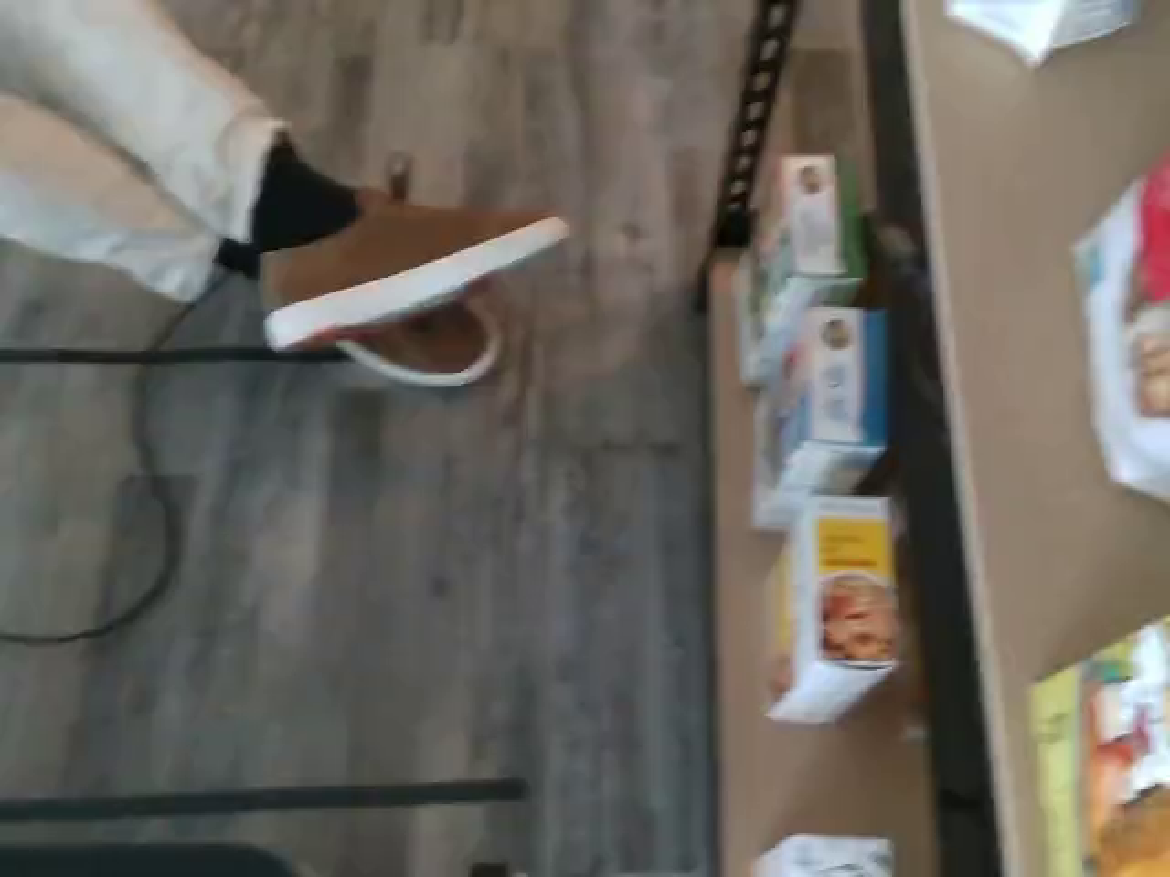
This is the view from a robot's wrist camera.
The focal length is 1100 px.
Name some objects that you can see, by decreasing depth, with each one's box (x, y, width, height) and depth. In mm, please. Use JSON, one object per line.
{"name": "brown shoe", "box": [338, 300, 165, 87], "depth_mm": 1194}
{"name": "brown shoe", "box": [261, 192, 308, 157], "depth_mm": 1081}
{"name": "white box", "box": [753, 155, 112, 132], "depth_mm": 950}
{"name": "green white food box", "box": [735, 155, 132, 231], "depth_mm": 941}
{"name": "blue white food box", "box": [753, 307, 135, 223], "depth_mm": 893}
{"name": "white yellow food box", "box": [764, 497, 135, 227], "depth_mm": 817}
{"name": "white yellow food box", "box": [1031, 618, 139, 259], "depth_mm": 293}

